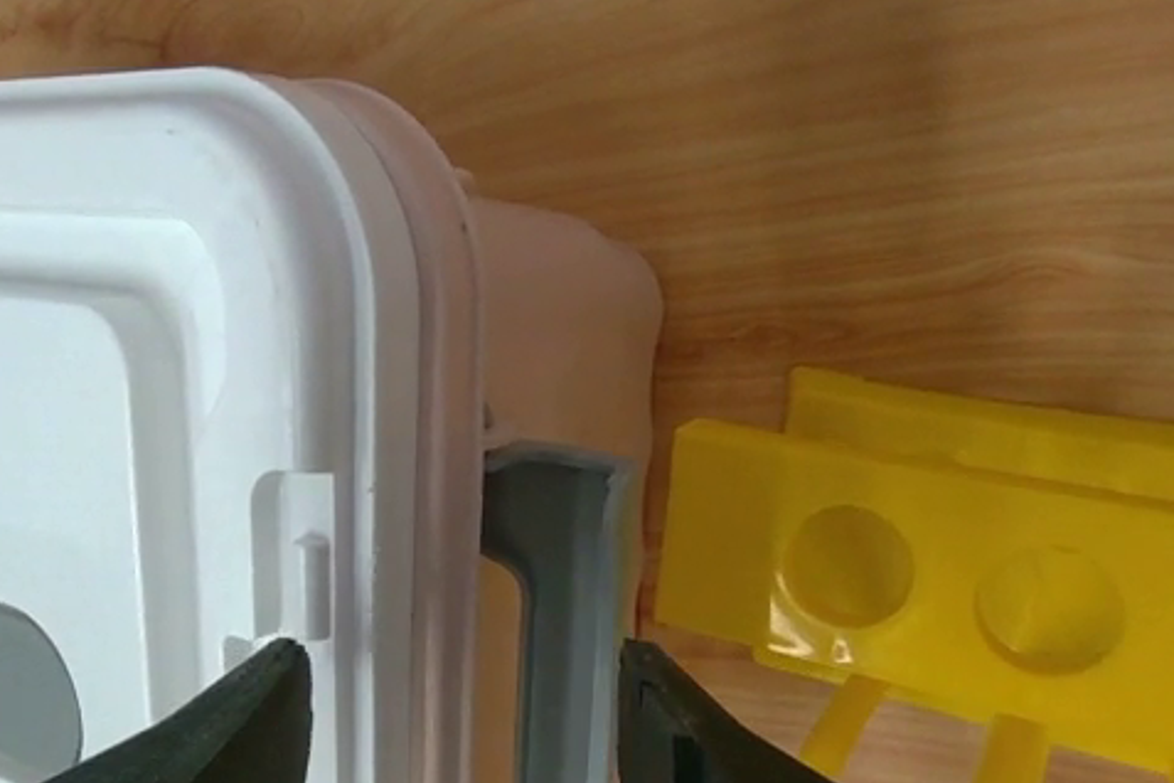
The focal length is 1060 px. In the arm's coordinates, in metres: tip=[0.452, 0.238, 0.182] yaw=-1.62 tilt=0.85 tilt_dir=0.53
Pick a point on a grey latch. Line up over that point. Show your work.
Grey latch: at (555, 486)
Spot straight below the gripper: (593, 604)
Offset right in the picture ~ -0.007 m
Offset up in the picture ~ 0.021 m
Picture right, in the arm's axes = (cos(yaw), sin(yaw)) = (cos(-1.62), sin(-1.62)) = (-0.049, -0.999)
Picture up, in the arm's axes = (-sin(yaw), cos(yaw)) = (0.999, -0.049)
Move = offset right * picture right + offset up * picture up = -0.007 * (-0.049, -0.999) + 0.021 * (0.999, -0.049) = (0.021, 0.006) m
Goal = tip + move = (0.452, 0.238) + (0.021, 0.006) = (0.473, 0.244) m
Distance to move = sqrt(0.021**2 + 0.006**2) = 0.022 m
Lined up before the move (within 0.02 m)? 0.022 >= 0.02, so no
